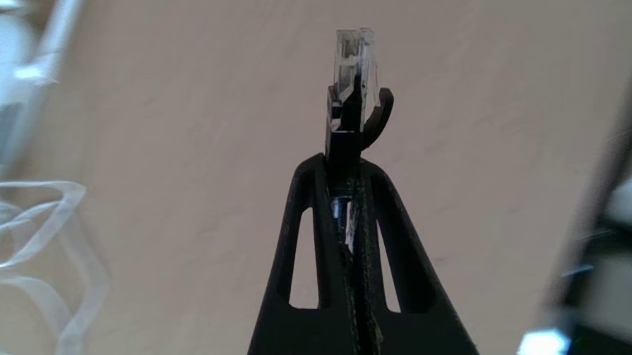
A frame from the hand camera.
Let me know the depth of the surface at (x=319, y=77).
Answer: 363 millimetres
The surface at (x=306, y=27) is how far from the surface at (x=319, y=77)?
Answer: 45 millimetres
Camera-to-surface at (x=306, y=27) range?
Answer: 374 millimetres
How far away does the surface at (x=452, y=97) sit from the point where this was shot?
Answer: 336 millimetres
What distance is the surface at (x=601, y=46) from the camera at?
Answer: 320 millimetres
